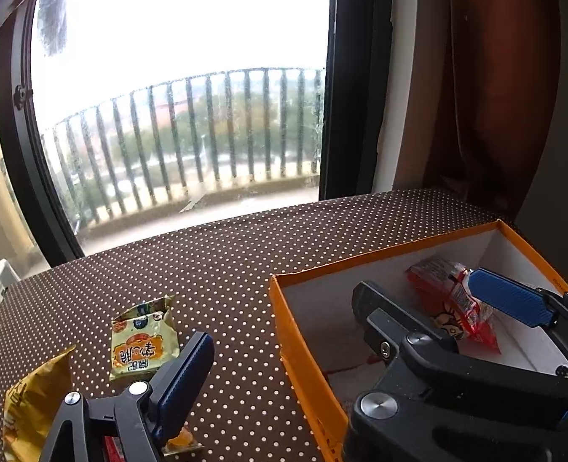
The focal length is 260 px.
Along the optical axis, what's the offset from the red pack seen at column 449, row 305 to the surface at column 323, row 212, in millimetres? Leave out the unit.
256
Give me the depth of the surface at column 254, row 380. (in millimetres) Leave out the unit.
219
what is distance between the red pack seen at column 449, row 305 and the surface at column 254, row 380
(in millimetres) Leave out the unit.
206
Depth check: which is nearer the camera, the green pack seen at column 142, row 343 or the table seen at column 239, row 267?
green pack
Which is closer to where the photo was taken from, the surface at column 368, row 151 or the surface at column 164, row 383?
surface at column 164, row 383
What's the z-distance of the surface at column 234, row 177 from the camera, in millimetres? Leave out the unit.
608
